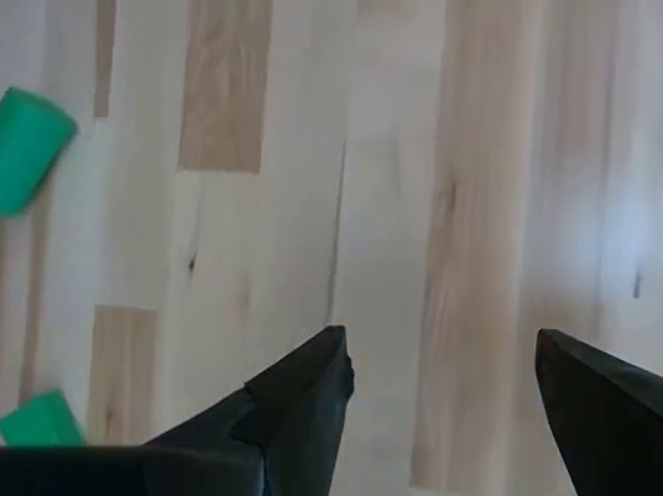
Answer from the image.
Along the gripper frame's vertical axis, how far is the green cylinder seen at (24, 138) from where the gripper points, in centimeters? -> 3.3 cm up
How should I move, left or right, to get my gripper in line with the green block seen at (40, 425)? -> Left
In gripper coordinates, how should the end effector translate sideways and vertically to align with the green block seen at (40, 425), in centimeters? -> 19.6 cm left, 10.6 cm down
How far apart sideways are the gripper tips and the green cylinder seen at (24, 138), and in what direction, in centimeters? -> 19.8 cm left
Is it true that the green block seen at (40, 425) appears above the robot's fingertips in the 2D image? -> No
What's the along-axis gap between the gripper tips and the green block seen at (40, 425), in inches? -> 4.0 in
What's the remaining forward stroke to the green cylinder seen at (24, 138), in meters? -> 0.147 m
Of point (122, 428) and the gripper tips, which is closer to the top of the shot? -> The gripper tips
